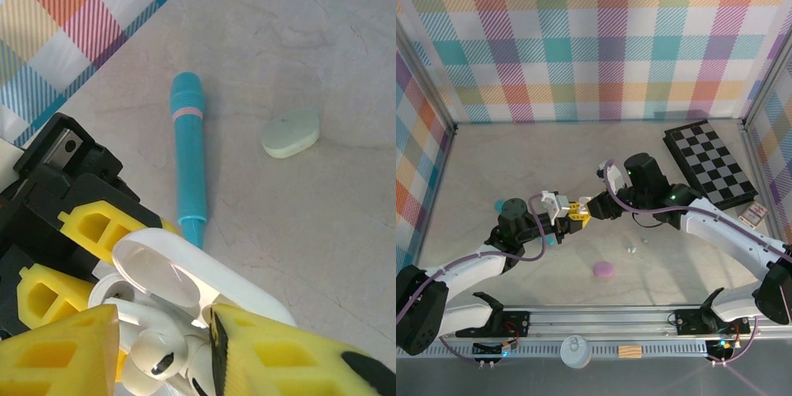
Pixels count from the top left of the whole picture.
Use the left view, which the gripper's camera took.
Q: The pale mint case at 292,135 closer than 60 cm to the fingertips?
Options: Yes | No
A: Yes
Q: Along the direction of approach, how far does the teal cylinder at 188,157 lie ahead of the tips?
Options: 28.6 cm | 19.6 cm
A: 28.6 cm
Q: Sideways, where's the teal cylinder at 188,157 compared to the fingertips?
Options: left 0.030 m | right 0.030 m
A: right 0.030 m
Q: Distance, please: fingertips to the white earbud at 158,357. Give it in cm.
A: 1.0 cm
